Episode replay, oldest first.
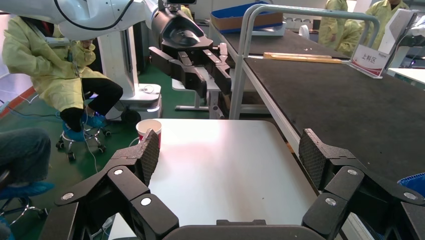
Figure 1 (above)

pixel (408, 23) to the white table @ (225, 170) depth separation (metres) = 2.22
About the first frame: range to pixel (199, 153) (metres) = 0.81
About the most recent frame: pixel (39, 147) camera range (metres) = 1.26
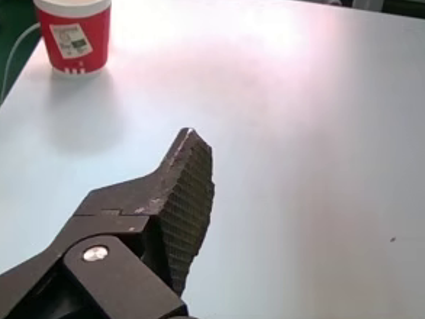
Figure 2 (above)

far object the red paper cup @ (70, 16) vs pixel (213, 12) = pixel (213, 12)
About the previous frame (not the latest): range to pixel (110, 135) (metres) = 2.16
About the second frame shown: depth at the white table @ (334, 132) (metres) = 0.73
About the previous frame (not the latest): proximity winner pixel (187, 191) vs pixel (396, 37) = pixel (187, 191)
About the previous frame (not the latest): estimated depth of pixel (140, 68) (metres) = 3.54
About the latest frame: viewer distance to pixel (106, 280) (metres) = 0.10
